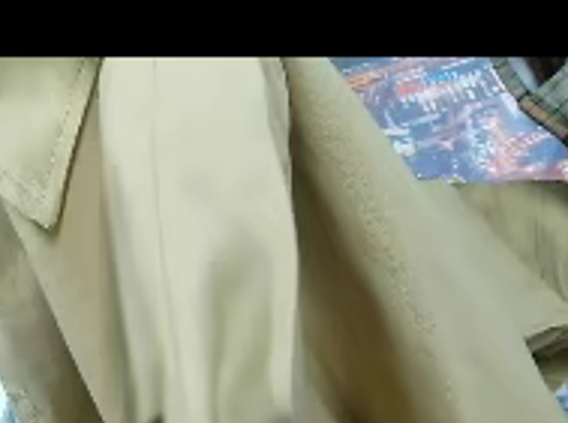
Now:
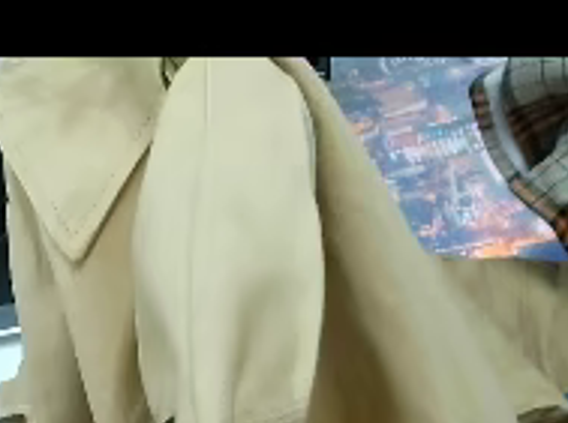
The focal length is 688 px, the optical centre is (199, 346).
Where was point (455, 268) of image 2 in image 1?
[464, 190]
